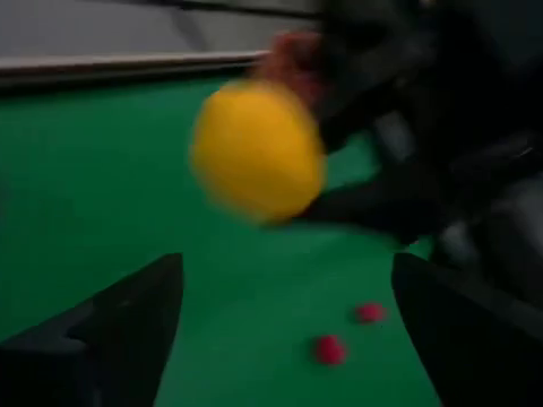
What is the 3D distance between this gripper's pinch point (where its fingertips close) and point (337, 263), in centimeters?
42.1

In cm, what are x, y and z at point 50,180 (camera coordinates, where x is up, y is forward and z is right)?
(2.1, 32.2, -20.0)

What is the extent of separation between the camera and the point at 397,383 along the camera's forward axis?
19.27 inches

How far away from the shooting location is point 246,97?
170 millimetres

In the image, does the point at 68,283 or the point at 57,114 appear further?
the point at 57,114

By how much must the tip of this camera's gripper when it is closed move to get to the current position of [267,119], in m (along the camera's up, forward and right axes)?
(0.059, 0.059, -0.008)

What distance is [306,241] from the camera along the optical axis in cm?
49.6

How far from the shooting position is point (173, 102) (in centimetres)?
45.2

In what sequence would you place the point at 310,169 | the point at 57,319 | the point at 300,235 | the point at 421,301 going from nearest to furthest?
the point at 57,319 → the point at 421,301 → the point at 310,169 → the point at 300,235

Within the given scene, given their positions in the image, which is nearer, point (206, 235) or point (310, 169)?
point (310, 169)

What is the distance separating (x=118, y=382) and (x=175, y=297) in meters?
0.032

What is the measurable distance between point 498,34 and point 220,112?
114 mm

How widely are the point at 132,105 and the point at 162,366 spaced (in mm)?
380

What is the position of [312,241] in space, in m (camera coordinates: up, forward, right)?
(-0.052, 0.504, 0.056)

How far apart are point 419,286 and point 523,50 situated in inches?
4.10

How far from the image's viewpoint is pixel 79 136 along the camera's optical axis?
35.6 centimetres

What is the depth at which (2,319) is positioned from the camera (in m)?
0.259

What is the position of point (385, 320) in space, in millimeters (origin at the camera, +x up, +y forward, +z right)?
(-168, 529, 163)

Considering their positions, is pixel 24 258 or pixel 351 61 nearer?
pixel 351 61

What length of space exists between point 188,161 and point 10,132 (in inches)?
6.92

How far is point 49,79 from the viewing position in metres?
0.350

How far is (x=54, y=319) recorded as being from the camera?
0.064m

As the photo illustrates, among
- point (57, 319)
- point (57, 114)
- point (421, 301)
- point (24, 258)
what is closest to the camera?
point (57, 319)

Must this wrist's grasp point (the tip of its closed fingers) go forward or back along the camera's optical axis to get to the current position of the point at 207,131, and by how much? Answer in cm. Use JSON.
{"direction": "forward", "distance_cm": 6.3}

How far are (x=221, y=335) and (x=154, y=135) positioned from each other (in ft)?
0.759

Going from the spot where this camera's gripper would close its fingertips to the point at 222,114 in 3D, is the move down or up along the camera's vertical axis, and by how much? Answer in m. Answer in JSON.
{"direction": "up", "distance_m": 0.061}

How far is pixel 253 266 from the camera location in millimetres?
423
